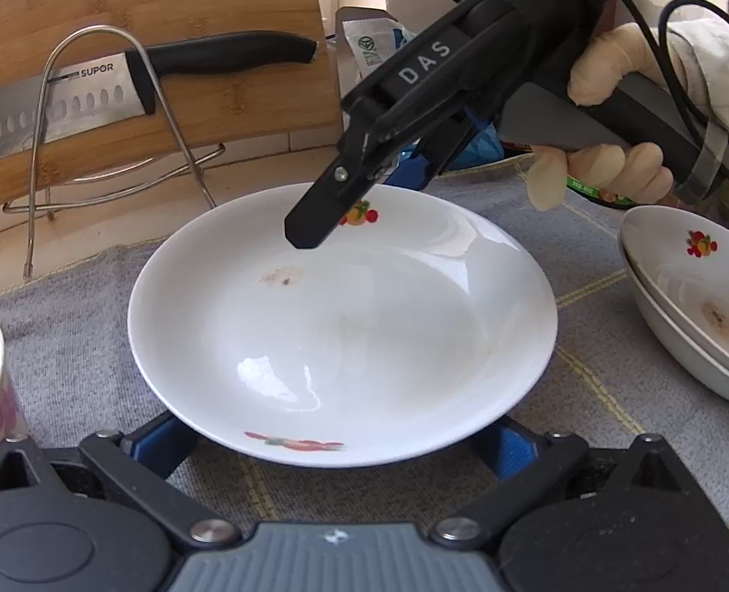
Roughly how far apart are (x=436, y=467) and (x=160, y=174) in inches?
12.29

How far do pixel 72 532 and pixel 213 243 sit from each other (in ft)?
0.527

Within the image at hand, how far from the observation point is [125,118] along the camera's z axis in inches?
8.49

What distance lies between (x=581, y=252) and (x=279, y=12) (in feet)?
0.882

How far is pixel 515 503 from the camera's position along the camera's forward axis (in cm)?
6.8

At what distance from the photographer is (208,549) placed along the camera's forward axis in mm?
54

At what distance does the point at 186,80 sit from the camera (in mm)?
227

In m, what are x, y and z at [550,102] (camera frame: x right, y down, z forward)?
(0.081, -0.083, 0.154)

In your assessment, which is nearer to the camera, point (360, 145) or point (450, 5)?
point (360, 145)

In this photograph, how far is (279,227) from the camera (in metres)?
0.214

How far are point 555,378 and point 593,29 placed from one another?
0.517 ft

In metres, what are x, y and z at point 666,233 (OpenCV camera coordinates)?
(0.214, -0.045, 0.237)

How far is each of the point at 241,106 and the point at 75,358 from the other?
0.189 meters

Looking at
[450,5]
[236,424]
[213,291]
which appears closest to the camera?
[236,424]

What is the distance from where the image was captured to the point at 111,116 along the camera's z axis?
0.691 ft

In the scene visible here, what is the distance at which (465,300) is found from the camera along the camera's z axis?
0.182m

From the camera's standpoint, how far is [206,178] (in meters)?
0.331

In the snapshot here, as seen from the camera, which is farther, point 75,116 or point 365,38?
point 365,38

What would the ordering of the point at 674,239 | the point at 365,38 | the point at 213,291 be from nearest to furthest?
1. the point at 213,291
2. the point at 674,239
3. the point at 365,38

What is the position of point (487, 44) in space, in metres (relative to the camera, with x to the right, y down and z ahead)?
(0.041, -0.080, 0.113)

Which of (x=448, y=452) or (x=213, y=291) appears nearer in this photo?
(x=448, y=452)

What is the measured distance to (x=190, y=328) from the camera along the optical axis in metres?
0.158

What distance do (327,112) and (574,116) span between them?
183 mm
